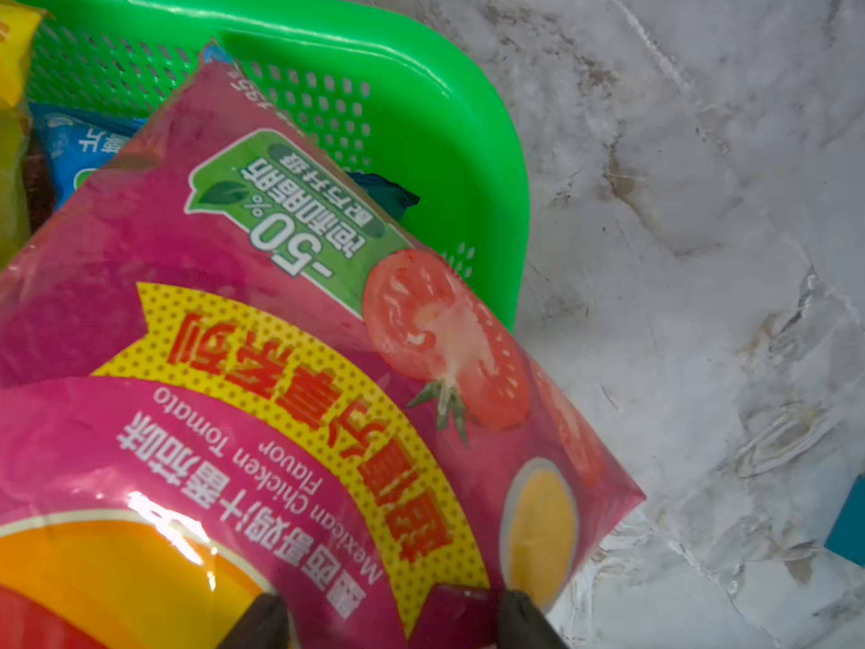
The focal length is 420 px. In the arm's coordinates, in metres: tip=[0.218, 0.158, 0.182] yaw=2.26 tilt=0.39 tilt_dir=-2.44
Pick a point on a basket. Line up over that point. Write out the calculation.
Basket: at (384, 92)
Spot straight below the gripper: (396, 613)
Error right in the picture ≈ -0.006 m
Error up in the picture ≈ 0.149 m
Picture right, in the arm's axes = (cos(yaw), sin(yaw)) = (cos(2.26), sin(2.26)) = (-0.636, 0.772)
Picture up, in the arm's axes = (-sin(yaw), cos(yaw)) = (-0.772, -0.636)
Move = error right · picture right + error up · picture up = -0.006 · (-0.636, 0.772) + 0.149 · (-0.772, -0.636) = (-0.111, -0.099) m
Target = tip + move = (0.218, 0.158) + (-0.111, -0.099) = (0.107, 0.059) m
Length of the move = √((-0.111)² + (-0.099)²) = 0.149 m
Lined up to begin with (within 0.02 m)? 0.149 ≥ 0.02, so no
